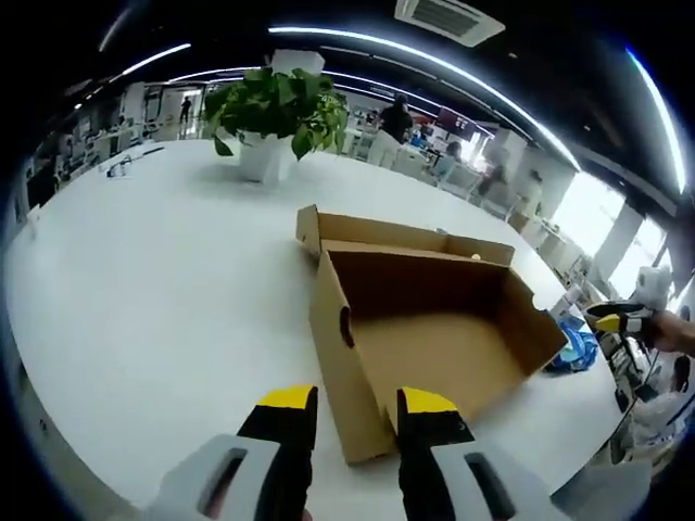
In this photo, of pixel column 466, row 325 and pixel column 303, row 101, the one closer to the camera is pixel column 466, row 325.
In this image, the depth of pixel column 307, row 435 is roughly 7 cm.
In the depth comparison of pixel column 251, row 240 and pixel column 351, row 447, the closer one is pixel column 351, row 447.
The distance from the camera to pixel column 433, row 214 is 65 cm.
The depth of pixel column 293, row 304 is 25 cm.
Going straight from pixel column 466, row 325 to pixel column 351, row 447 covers 23 cm.
